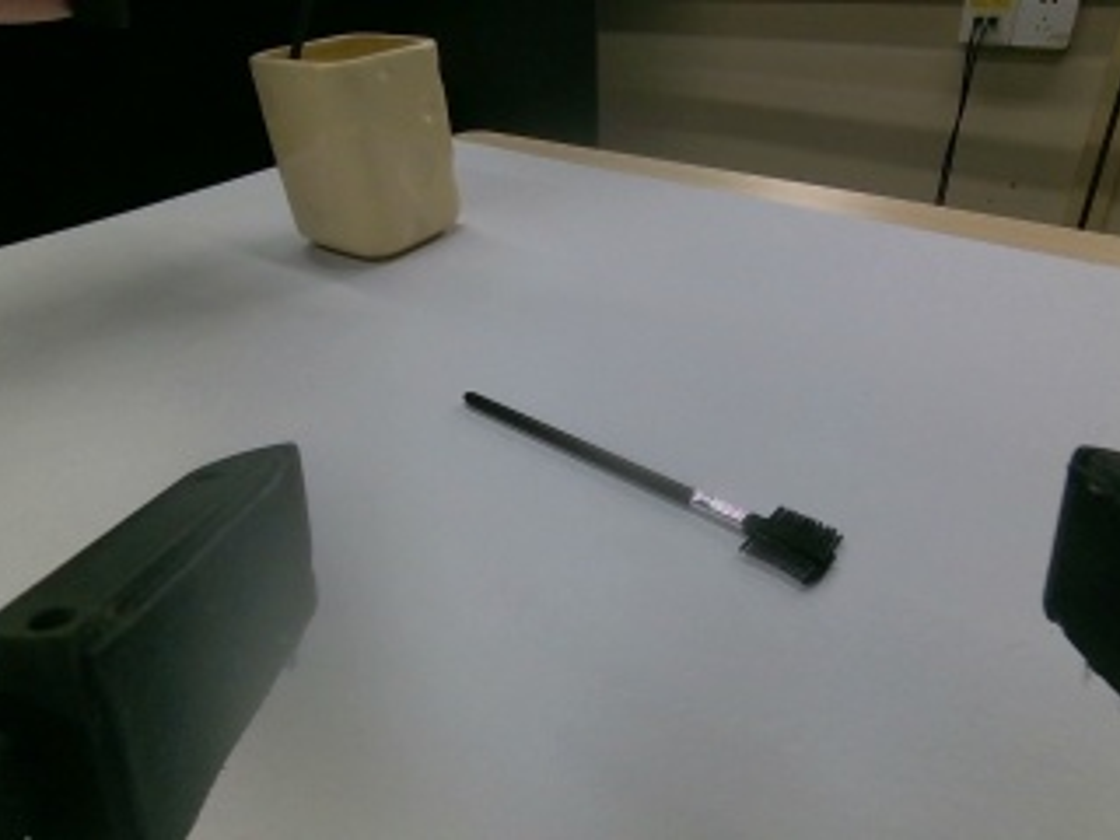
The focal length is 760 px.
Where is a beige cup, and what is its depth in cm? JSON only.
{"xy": [355, 106], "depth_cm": 39.6}
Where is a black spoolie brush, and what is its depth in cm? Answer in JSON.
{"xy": [792, 540], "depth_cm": 23.3}
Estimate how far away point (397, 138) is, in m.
0.42
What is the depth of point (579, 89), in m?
1.37
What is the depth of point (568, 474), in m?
0.27
